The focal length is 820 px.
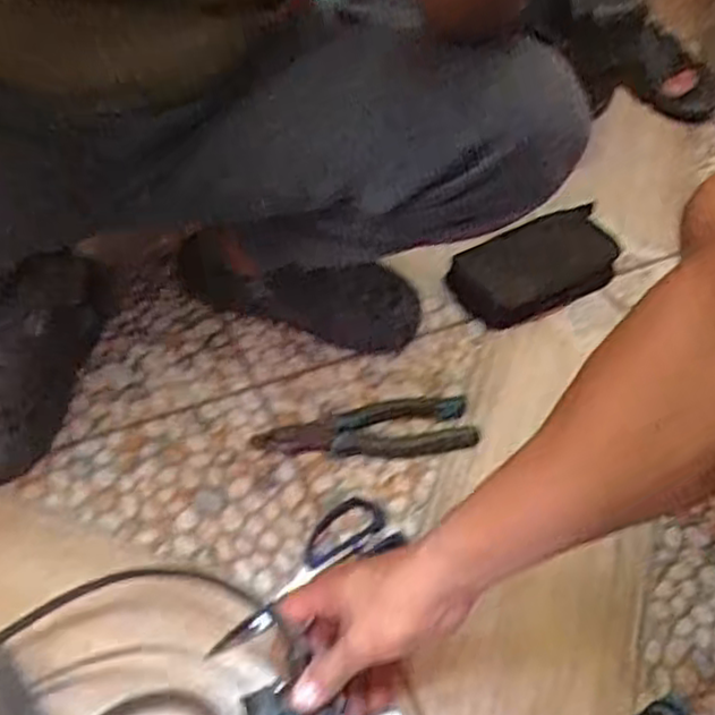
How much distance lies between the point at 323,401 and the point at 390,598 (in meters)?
0.286

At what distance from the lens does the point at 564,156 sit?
1.778ft

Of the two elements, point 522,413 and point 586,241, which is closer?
point 522,413

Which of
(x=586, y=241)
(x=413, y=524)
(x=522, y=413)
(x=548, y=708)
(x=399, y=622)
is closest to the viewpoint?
(x=399, y=622)

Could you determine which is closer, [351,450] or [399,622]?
[399,622]

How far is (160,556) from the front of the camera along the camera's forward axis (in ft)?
2.120

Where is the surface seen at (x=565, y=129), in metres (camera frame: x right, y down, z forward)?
(0.133, -0.145, 0.520)

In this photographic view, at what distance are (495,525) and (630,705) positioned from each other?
23.8cm

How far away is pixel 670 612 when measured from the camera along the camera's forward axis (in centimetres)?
65.8

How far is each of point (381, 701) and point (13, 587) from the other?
286 millimetres

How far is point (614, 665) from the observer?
0.628 m

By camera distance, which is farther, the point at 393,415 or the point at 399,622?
the point at 393,415

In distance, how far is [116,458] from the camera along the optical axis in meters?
0.701

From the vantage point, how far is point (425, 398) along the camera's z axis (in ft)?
2.529

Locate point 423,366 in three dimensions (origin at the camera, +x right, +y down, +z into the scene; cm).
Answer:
(6.5, 0.9, 80.2)

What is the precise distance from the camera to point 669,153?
3.923ft

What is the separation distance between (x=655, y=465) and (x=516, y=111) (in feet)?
0.721

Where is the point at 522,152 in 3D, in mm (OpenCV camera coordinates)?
(103, -128, 509)

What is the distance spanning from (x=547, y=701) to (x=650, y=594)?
0.133 m

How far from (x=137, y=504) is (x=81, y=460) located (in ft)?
0.224

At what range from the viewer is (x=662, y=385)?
16.30 inches

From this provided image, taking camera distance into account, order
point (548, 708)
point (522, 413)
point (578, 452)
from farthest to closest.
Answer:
point (522, 413), point (548, 708), point (578, 452)

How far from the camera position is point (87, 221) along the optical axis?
720 mm
